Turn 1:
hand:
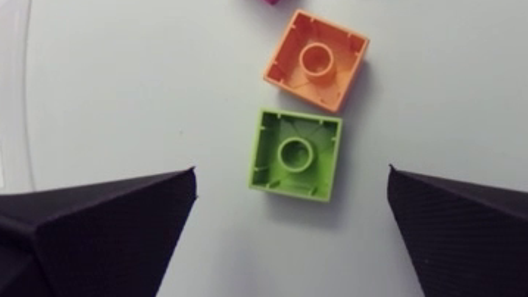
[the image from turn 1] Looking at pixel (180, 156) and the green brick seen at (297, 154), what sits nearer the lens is the green brick seen at (297, 154).
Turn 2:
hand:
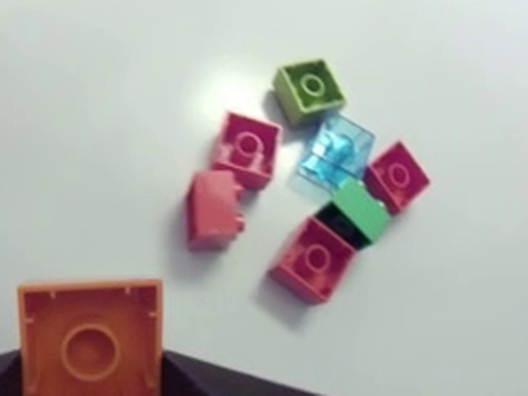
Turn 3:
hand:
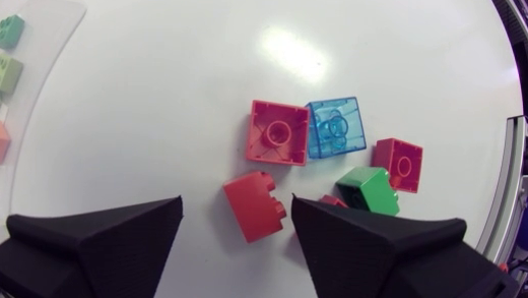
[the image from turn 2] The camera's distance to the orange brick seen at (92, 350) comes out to 9.4 cm.
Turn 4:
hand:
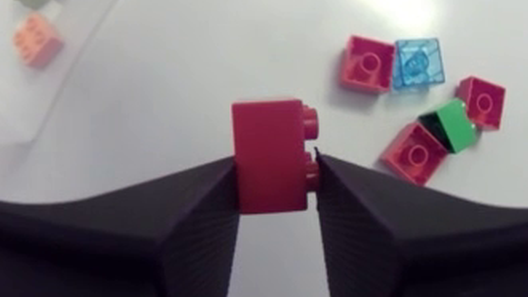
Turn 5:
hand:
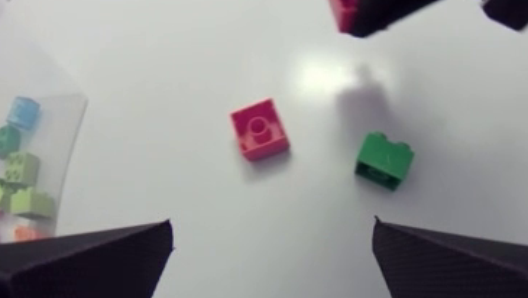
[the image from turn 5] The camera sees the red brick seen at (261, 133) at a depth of 21.5 cm.
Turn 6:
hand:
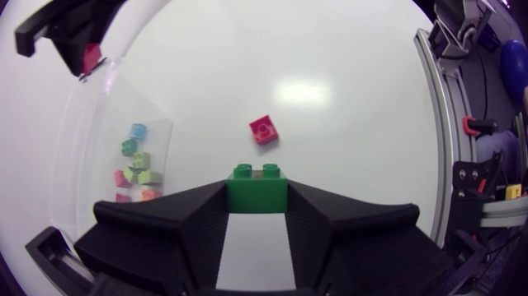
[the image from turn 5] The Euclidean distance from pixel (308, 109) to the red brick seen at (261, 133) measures 4.6 cm.
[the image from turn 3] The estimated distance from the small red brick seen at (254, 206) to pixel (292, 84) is 8.2 cm.
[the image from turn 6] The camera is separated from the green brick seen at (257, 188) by 9.4 cm.
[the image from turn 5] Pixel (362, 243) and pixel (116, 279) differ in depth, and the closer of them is pixel (116, 279).
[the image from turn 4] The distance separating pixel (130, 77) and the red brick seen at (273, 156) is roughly 18.3 cm.
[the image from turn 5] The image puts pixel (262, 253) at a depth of 21.1 cm.
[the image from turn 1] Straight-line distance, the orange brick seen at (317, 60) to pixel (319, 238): 7.7 cm.
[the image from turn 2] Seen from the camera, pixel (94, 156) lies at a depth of 24.6 cm.
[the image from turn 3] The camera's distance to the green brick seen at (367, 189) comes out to 11.7 cm.
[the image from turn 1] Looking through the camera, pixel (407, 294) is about 13.4 cm away.
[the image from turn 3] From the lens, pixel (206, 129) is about 13.7 cm away.
